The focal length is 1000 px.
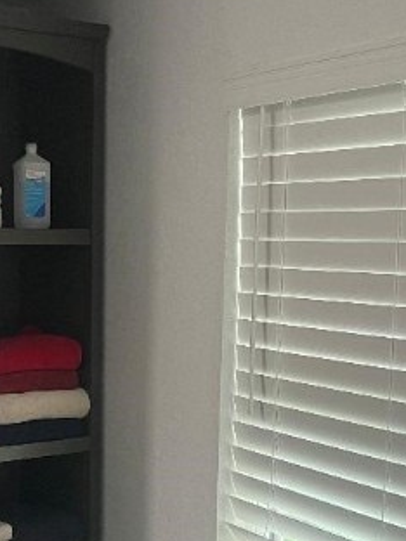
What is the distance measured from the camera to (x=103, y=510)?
2.64 meters

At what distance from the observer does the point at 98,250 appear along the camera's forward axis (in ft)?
8.40

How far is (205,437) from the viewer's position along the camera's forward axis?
2.34 m

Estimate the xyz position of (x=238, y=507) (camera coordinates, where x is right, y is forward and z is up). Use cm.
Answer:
(8, 229, -55)

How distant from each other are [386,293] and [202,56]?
29.8 inches

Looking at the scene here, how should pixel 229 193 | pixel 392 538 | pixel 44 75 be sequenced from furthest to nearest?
pixel 44 75, pixel 229 193, pixel 392 538

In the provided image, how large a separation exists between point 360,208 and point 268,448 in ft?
1.87

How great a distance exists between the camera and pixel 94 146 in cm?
255

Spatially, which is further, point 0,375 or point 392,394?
point 0,375

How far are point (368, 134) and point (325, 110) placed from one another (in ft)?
0.46

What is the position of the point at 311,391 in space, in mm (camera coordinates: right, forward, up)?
(227, 2122, -256)

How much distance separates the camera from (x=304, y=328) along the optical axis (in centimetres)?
213

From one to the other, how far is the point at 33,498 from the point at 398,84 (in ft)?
5.01

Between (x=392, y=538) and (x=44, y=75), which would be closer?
(x=392, y=538)

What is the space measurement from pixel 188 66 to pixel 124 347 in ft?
2.35

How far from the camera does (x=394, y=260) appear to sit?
1947mm

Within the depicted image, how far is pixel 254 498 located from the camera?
7.39ft

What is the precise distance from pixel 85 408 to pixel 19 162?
2.09ft

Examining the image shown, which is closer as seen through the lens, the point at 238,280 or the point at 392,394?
the point at 392,394

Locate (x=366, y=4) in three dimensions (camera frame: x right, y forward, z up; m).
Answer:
(0.30, 2.00, 0.49)

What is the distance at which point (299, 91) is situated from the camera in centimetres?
212

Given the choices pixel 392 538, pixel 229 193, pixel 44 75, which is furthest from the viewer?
pixel 44 75

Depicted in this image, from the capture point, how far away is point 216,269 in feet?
7.61
